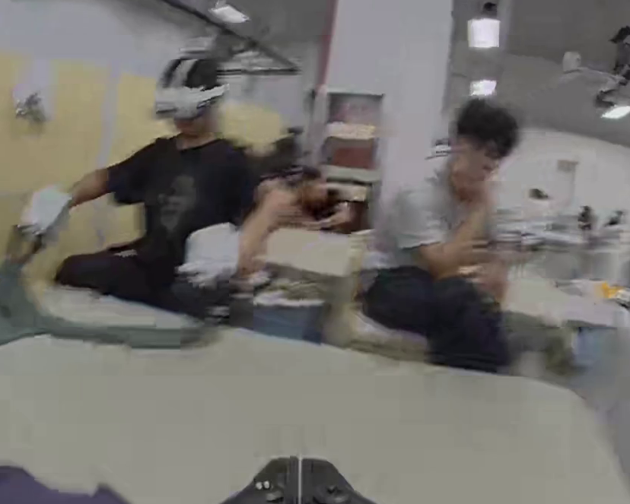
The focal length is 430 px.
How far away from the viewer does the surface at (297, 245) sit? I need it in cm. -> ~249.1cm
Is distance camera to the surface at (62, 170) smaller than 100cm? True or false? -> false
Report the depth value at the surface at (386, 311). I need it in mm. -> ~1354mm
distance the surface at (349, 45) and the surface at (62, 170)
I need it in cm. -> ~312.0cm
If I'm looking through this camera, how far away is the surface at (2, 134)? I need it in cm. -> ~151.4cm
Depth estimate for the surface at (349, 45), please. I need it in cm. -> ~399.4cm
